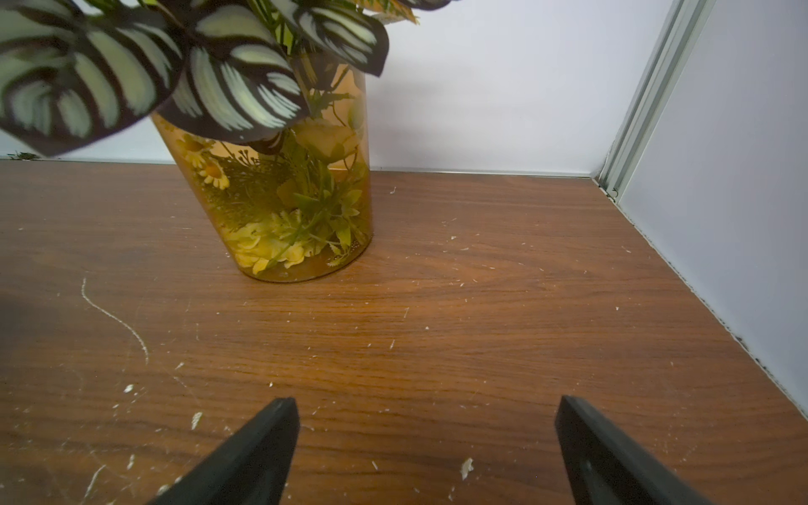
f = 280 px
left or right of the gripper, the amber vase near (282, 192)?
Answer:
Left, that's it.
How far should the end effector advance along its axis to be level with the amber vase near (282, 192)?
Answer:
Something like 0.153 metres.
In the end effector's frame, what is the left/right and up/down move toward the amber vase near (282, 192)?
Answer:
Shift 0.107 metres to the left and 0.031 metres up.
